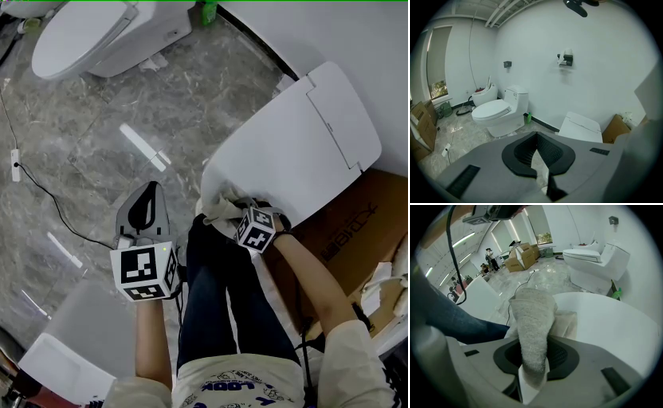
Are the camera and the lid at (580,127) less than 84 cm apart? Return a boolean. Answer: True
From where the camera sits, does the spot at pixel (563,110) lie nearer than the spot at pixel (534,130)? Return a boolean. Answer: True
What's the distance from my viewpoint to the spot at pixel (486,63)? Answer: 138.4 cm.
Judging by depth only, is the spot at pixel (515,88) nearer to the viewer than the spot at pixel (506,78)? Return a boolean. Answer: True
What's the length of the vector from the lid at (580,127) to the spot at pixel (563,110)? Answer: 38.3 cm.
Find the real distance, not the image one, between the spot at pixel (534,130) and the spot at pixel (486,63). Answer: 236.6 cm.
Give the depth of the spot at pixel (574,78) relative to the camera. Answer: 61.8 cm.
